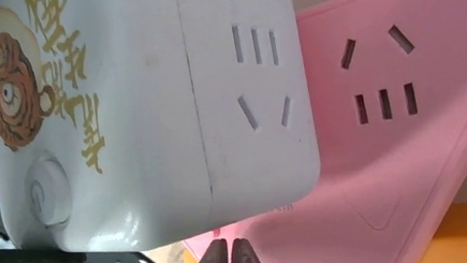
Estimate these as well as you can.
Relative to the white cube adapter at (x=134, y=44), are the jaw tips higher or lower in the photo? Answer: lower
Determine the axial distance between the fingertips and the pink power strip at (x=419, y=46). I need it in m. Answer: around 0.012m
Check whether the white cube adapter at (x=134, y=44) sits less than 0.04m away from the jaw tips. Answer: nope
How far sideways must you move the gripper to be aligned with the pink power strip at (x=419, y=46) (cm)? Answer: right: 4.4cm
